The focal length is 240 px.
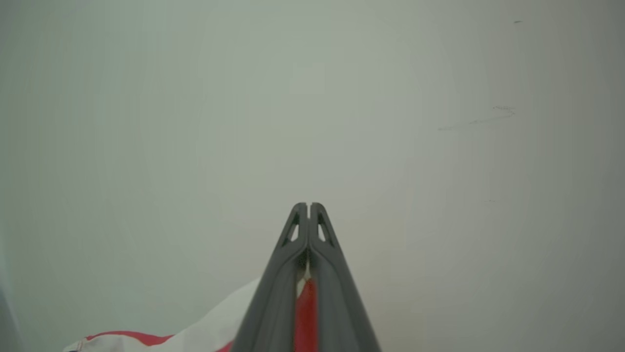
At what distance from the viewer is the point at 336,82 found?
37.4 centimetres

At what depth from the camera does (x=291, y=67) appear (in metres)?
0.380

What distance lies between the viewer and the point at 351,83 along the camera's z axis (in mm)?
371
